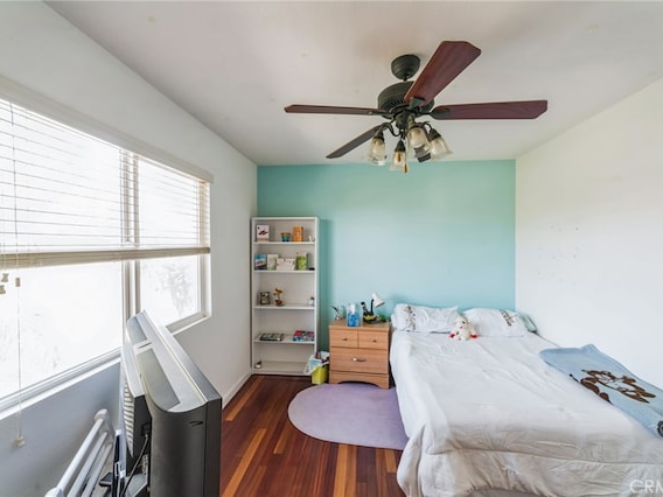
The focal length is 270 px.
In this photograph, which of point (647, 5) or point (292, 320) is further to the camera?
point (292, 320)

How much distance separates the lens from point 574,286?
2.24m

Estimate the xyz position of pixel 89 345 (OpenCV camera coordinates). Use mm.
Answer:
(-1178, 475, 1314)

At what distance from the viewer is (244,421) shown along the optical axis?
7.46ft

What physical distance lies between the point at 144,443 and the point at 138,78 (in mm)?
1802

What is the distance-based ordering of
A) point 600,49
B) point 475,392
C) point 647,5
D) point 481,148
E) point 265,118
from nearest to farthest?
point 647,5 → point 600,49 → point 475,392 → point 265,118 → point 481,148

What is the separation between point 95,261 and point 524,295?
363 centimetres

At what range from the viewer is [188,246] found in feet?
6.70

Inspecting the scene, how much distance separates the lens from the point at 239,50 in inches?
52.2

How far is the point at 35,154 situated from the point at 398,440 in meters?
2.66

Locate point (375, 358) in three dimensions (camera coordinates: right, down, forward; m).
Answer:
(0.45, 1.14, 2.77)

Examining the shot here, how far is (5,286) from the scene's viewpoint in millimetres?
965

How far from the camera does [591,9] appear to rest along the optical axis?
109 cm

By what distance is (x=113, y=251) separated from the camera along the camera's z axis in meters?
1.39

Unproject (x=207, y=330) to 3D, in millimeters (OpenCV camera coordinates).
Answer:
(-1030, 683, 2234)

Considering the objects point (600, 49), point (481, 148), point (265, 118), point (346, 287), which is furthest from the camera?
point (346, 287)

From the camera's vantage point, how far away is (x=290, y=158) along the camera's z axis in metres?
3.01

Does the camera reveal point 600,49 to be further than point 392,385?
No

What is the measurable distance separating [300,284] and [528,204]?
2.67 m

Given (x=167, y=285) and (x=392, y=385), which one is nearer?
(x=167, y=285)

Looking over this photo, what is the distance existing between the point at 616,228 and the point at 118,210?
10.4 feet

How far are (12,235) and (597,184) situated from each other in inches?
133

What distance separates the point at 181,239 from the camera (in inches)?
79.7
